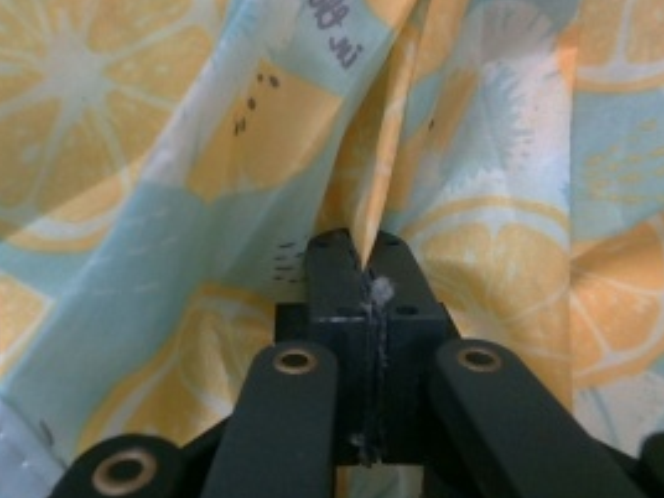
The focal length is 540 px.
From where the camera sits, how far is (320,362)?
0.235 feet

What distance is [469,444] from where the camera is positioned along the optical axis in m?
0.062

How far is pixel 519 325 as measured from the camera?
10.4 centimetres

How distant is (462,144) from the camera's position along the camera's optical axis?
115mm

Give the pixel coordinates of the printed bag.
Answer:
[159,125]

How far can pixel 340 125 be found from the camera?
9.4 centimetres

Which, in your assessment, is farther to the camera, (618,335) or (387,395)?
(618,335)

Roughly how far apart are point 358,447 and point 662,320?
0.081 metres

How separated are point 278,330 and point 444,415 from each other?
0.035 meters

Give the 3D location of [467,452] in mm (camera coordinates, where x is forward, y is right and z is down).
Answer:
(63, 15, 23)

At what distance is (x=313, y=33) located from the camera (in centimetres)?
8.7

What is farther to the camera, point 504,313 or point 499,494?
point 504,313

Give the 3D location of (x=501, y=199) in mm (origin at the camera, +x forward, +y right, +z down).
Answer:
(110, 34, -10)

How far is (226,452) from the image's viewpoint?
0.056m

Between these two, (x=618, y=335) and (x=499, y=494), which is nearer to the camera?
(x=499, y=494)

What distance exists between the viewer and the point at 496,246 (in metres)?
0.106

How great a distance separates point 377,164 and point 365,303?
0.092 feet

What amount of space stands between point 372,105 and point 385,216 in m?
0.024
